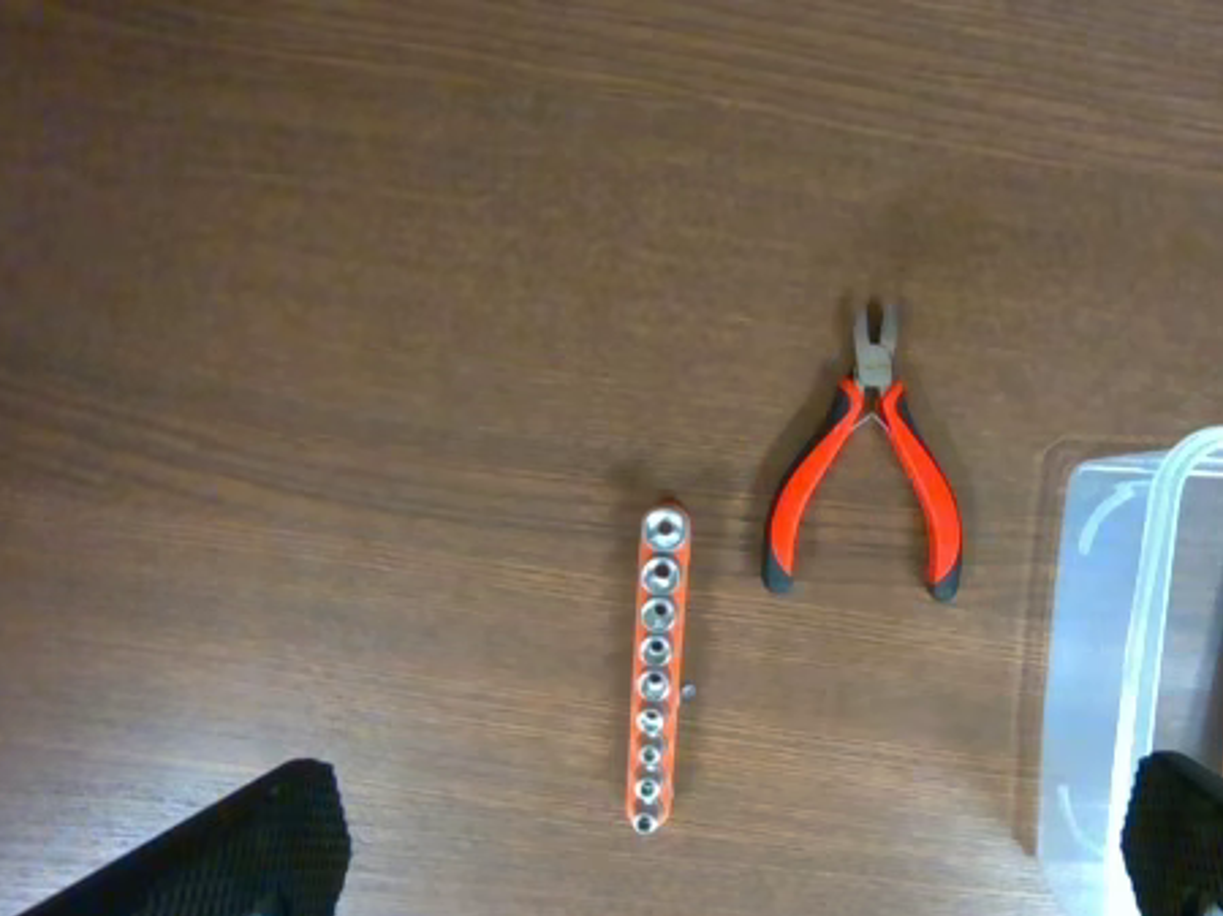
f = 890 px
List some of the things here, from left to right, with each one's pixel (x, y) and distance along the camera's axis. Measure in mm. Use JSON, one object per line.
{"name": "orange socket holder strip", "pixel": [664, 539], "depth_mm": 315}
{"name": "red pliers", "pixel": [871, 392], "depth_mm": 325}

